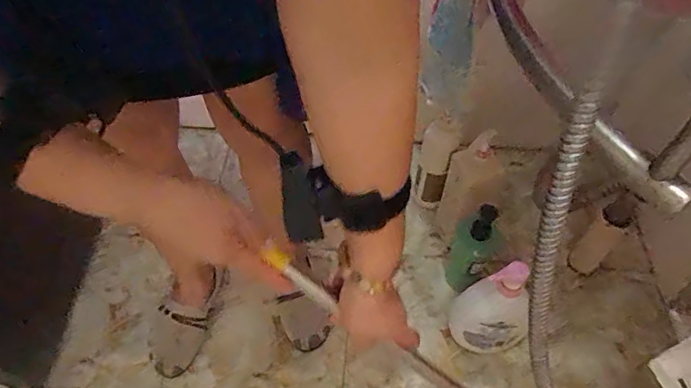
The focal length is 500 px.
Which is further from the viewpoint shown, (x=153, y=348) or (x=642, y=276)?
(x=642, y=276)

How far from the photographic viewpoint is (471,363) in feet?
2.87

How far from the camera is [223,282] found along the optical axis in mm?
888

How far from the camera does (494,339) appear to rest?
802 millimetres

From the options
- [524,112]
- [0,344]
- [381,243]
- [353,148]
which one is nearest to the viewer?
[353,148]

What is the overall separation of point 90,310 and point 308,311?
39.1cm

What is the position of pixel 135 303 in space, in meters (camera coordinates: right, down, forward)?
(-0.377, 0.196, 0.900)

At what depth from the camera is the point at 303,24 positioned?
29.6 cm

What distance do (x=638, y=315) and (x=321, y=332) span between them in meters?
0.60

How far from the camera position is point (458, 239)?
3.035 ft

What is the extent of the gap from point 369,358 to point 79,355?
1.627 ft

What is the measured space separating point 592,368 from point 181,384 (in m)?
0.69

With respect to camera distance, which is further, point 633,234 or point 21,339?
point 633,234

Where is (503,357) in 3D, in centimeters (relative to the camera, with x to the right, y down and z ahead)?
(27.7, 28.7, 88.1)

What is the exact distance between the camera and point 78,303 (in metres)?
0.91

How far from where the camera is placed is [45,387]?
2.700ft

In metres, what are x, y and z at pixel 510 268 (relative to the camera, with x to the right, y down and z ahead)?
(0.226, 0.103, 0.691)

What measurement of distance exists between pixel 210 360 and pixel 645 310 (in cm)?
79.4

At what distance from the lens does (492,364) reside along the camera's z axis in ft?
2.83

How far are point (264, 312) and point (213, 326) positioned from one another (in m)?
0.09

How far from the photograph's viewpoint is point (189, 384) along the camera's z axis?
2.710ft

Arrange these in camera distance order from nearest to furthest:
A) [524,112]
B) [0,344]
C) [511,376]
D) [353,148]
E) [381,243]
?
[353,148]
[381,243]
[0,344]
[511,376]
[524,112]

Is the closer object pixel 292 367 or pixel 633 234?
pixel 292 367
